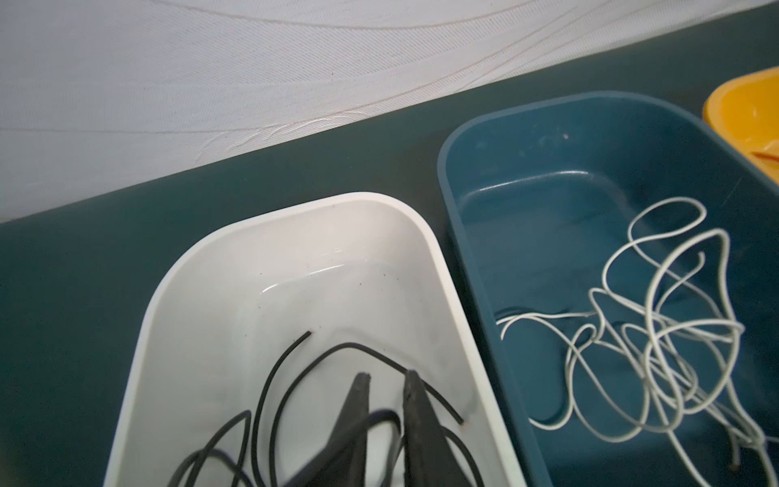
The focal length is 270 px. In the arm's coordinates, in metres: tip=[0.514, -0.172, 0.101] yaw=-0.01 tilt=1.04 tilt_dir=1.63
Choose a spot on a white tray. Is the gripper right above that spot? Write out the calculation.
White tray: pixel (295, 219)
Spot straight below the gripper: (399, 404)
Error right in the picture ≈ -0.058 m
Error up in the picture ≈ 0.093 m
Picture right, in the arm's axes = (cos(yaw), sin(yaw)) = (cos(-0.01), sin(-0.01)) = (1.000, -0.010)
Picture up, in the arm's axes = (-sin(yaw), cos(yaw)) = (0.010, 1.000)
Move = error right × picture right + error up × picture up = -0.058 × (1.000, -0.010) + 0.093 × (0.010, 1.000) = (-0.057, 0.094) m
Goal = tip + move = (0.514, -0.172) + (-0.057, 0.094) = (0.457, -0.078) m
Distance to move = √((-0.057)² + 0.094²) = 0.110 m
Lined up (within 0.02 m)? 0.110 ≥ 0.02, so no
